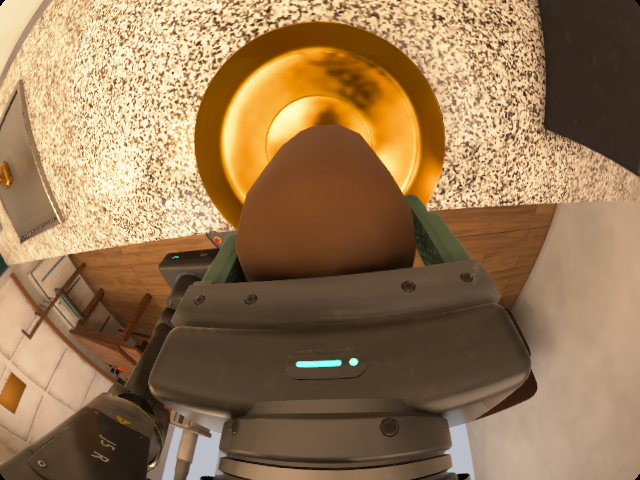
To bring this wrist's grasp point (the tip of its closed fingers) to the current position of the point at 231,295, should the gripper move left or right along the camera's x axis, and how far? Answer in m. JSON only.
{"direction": "left", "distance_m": 0.039}

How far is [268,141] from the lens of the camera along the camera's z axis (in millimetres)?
317

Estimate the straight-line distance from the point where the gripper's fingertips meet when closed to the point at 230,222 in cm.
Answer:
23.5

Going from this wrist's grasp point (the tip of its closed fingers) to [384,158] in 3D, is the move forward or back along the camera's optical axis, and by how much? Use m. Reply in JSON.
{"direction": "forward", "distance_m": 0.158}

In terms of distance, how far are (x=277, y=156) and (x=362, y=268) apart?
93 millimetres

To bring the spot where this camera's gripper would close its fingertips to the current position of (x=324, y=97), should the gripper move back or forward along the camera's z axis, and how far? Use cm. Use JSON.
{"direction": "forward", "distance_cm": 11.6}

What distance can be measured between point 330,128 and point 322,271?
0.387 feet

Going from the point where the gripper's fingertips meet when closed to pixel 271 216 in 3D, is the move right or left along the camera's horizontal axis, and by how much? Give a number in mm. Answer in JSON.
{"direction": "left", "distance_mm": 26}

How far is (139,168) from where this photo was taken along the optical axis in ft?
1.127

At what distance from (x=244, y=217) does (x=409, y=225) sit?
0.068 m

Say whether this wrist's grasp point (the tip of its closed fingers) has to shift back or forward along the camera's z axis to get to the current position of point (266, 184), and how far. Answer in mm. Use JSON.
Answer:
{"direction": "back", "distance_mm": 66}

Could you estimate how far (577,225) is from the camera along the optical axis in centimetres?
103.7

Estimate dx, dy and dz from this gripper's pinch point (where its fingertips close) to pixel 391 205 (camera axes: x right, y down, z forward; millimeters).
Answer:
(18, 4, -77)

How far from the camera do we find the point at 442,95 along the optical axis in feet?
0.877

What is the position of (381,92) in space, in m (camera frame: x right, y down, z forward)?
(0.080, -0.192, 0.264)

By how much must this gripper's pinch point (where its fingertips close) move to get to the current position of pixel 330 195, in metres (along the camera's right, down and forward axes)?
(-0.005, 0.002, -0.081)

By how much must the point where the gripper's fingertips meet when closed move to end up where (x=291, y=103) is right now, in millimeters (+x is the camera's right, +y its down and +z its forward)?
(-47, -167, 122)

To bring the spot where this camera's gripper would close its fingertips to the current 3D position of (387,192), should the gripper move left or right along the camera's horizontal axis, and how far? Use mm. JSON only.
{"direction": "right", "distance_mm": 17}

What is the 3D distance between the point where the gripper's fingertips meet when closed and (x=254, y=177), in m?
0.224

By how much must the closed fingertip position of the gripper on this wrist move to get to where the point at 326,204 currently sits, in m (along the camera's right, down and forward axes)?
(-0.006, 0.005, -0.082)
